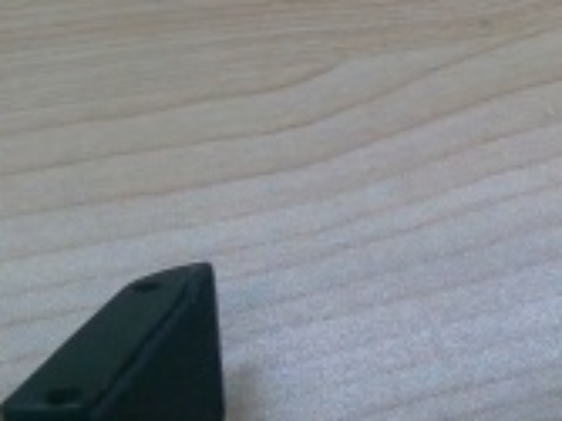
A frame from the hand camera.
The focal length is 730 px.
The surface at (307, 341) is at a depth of 11.6cm.
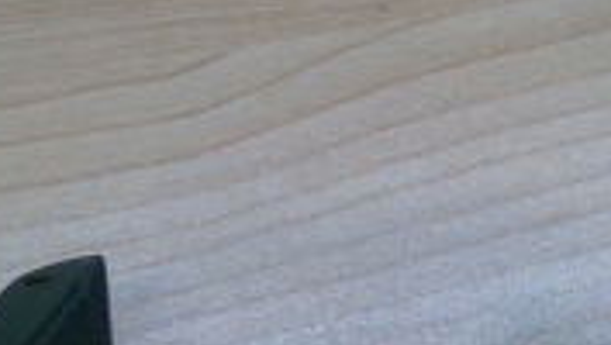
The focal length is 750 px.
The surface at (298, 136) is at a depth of 13.6cm.
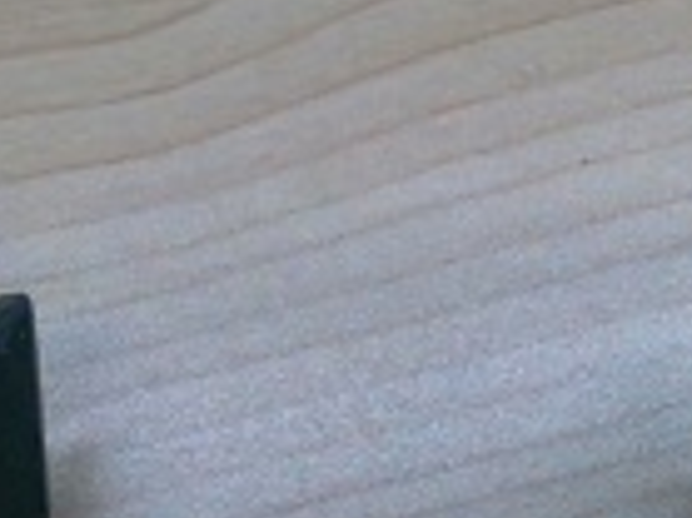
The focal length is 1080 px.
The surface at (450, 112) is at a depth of 13.8cm.
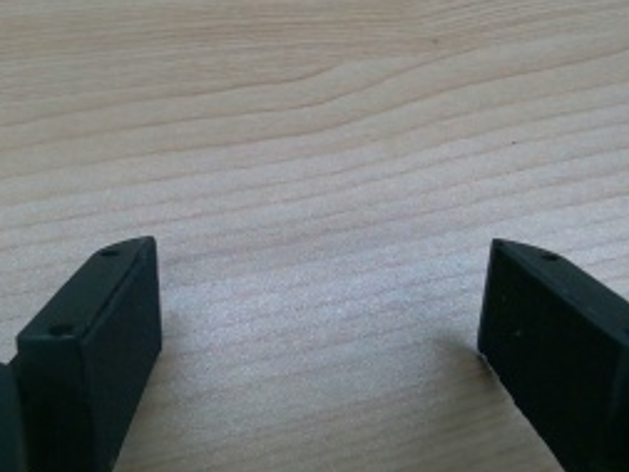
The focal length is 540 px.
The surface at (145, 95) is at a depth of 14.3cm.
